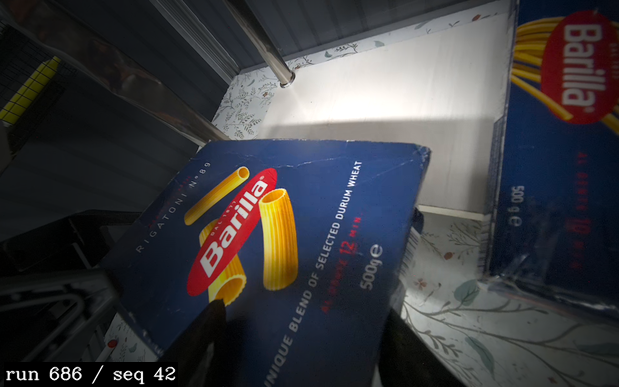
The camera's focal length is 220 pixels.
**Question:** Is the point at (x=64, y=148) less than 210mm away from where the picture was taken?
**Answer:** No

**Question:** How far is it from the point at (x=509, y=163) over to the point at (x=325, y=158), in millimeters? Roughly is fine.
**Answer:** 116mm

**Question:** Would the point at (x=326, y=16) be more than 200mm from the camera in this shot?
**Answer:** Yes

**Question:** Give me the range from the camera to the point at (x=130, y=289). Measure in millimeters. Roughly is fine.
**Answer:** 133mm

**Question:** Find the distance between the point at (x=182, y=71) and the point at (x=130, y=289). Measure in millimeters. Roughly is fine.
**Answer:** 629mm

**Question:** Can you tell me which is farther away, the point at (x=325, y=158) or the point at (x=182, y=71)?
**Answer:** The point at (x=182, y=71)

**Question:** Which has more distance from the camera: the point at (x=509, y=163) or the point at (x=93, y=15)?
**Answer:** The point at (x=93, y=15)

